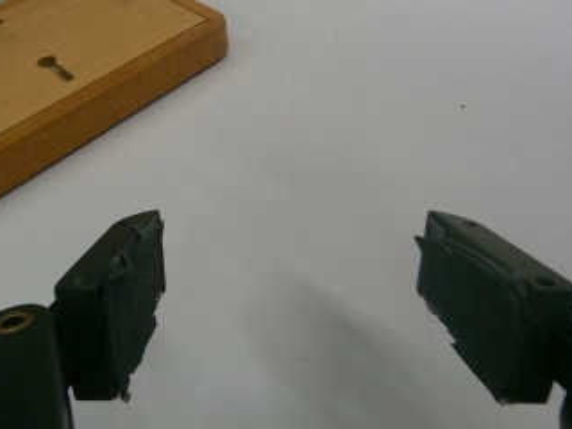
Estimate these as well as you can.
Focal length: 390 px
closest to cam between the point at (129,299) and the board located at (15,92)? Tell me briefly.
Answer: The point at (129,299) is the nearer one.
distance camera the point at (524,190)
Use centimetres. Roughly is fine. Tell me briefly.
Answer: Its depth is about 16 cm.
How far away from the viewer does the point at (487,163) sit? Use centimetres. Roughly is fine. Tell me briefly.
Answer: Depth: 17 cm.
